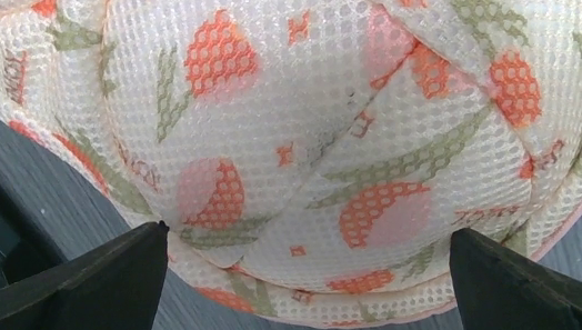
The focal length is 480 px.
### Guess how far the spot at pixel (498, 235) is from the lens. I need it in centimeters. Just the number.
13.3

### How far off is the spot at pixel (578, 271) from whoever took this picture? I need it in centimeters. Just the number.
16.6

### Which one is deeper in the image, the spot at pixel (151, 267) or the spot at pixel (418, 109)?
spot at pixel (151, 267)

### Estimate depth: the spot at pixel (184, 15). I need it in centimeters. Just the number.
11.5

### Quick one: depth of the spot at pixel (164, 252)? I need it in centimeters. Just the number.
14.8

### Check whether the distance from the camera to the spot at pixel (229, 126) is below 6 cm. Reply YES or NO.
NO.

